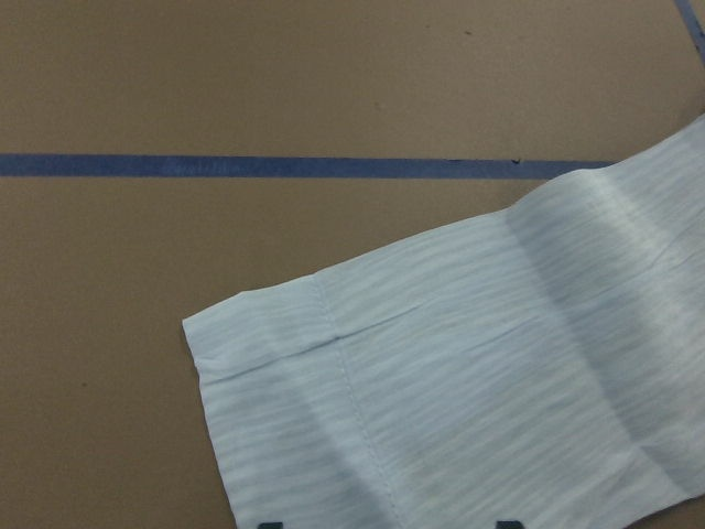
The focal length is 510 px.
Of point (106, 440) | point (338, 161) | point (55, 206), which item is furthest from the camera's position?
point (338, 161)

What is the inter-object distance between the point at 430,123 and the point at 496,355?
10.7cm

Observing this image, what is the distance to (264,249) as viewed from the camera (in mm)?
194

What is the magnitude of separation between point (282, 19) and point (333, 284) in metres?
0.13

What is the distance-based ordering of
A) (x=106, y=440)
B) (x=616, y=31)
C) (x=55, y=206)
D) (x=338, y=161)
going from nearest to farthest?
1. (x=106, y=440)
2. (x=55, y=206)
3. (x=338, y=161)
4. (x=616, y=31)

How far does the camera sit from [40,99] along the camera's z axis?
0.658 feet

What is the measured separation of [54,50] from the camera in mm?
210

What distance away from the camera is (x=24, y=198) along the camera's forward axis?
184 millimetres

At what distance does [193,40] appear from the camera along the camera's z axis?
0.23 meters

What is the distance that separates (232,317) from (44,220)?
3.00 inches

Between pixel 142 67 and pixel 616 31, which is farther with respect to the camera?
pixel 616 31

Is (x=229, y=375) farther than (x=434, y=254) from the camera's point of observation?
No

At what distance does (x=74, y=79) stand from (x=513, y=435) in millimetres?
218

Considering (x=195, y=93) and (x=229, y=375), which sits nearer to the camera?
(x=229, y=375)

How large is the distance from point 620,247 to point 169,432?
0.18m

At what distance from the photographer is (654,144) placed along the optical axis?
25.0 centimetres

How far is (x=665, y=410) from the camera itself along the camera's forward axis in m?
0.19

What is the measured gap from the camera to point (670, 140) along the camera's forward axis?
250 millimetres

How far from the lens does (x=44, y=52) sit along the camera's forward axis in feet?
0.69

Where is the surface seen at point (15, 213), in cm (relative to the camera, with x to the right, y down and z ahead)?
(-12.0, -1.9, 18.2)

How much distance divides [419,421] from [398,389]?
0.01 metres

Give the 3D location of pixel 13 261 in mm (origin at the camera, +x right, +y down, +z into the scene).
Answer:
(-116, -2, 175)

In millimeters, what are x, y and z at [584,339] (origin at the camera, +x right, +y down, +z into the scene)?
(89, 28, 198)
